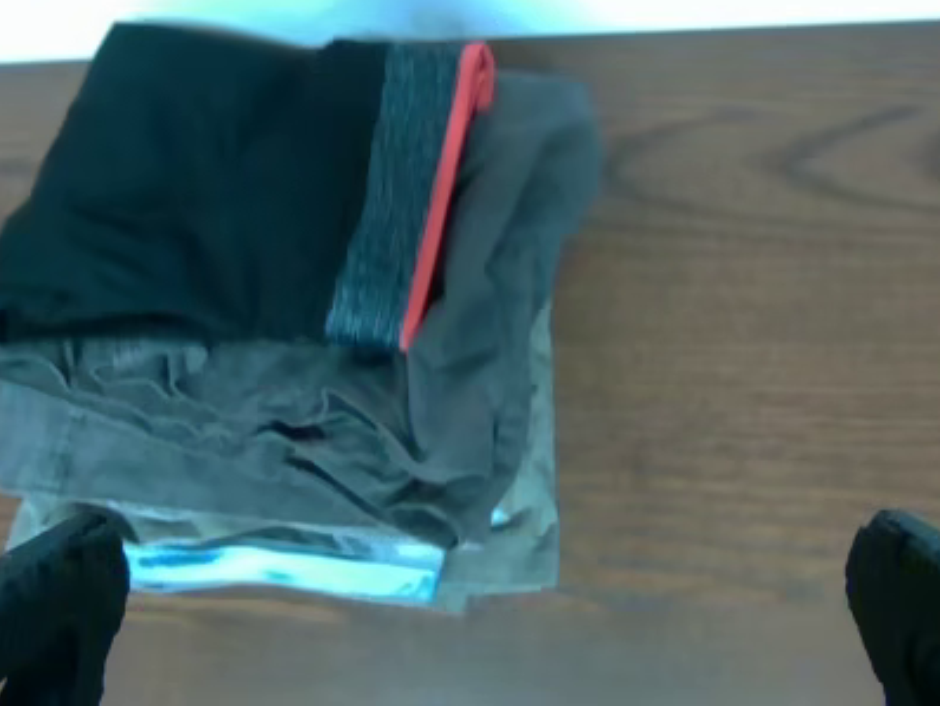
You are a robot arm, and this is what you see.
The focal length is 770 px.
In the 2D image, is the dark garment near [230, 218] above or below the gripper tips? Above.
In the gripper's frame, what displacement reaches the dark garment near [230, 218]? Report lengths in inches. 5.2 in left, 2.7 in down, 11.4 in forward.
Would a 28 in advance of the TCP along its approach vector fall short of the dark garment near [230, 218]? Nope.
